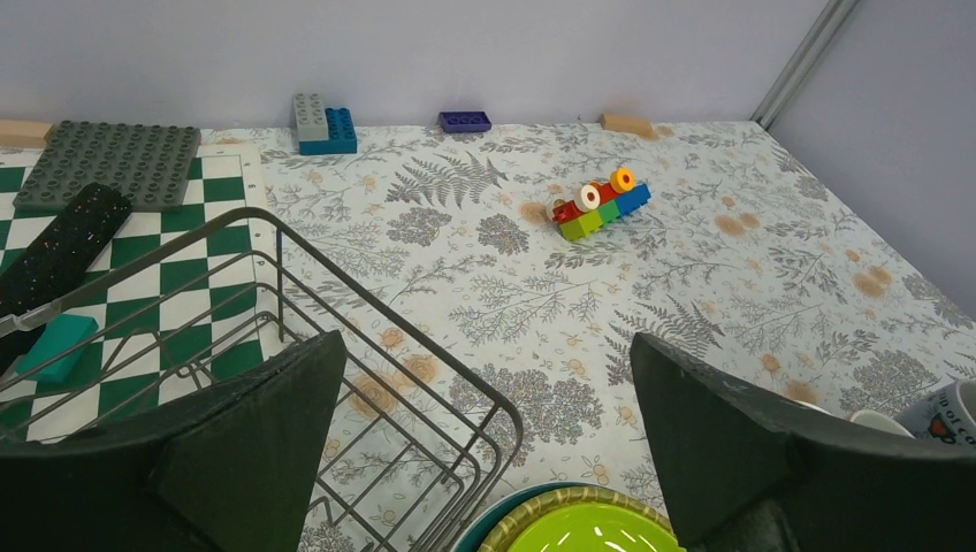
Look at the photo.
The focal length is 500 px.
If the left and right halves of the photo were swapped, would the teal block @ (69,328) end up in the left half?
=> no
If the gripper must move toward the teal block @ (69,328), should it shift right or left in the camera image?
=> left
